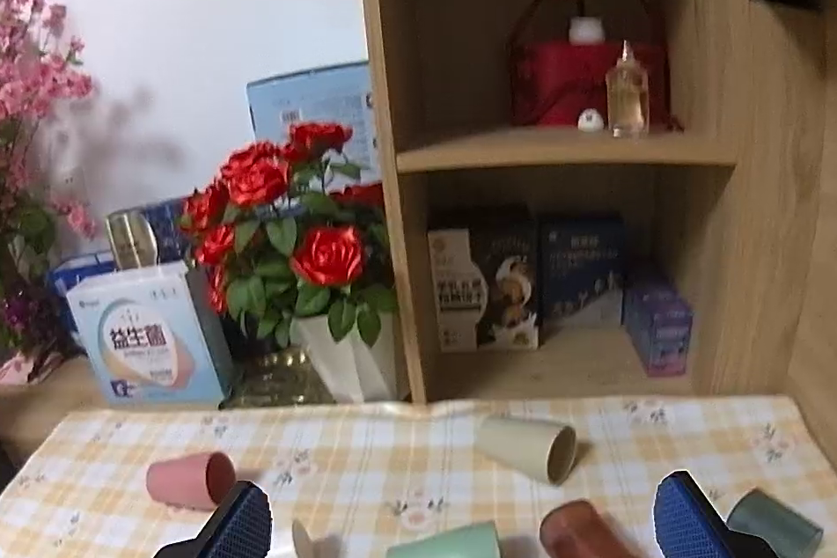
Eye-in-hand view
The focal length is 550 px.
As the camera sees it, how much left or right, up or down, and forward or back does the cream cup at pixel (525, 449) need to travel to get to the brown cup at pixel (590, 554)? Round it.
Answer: right 4 centimeters / down 7 centimeters / back 16 centimeters
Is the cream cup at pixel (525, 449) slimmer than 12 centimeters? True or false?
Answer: true
